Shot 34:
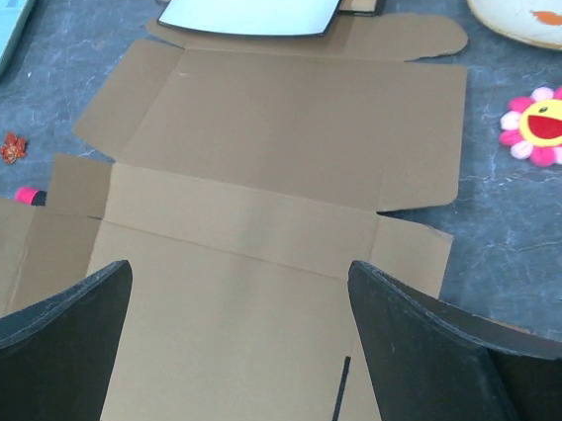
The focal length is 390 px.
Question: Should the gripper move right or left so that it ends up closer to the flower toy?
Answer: Right

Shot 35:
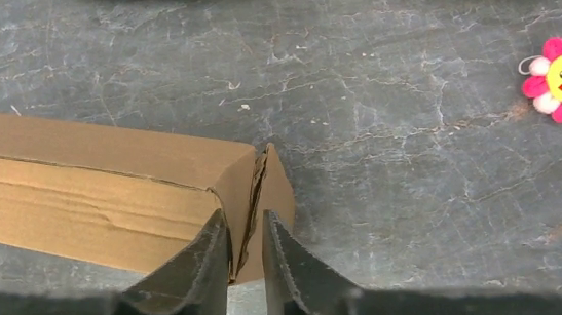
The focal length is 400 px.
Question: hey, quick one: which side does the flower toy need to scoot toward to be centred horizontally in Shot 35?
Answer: Left

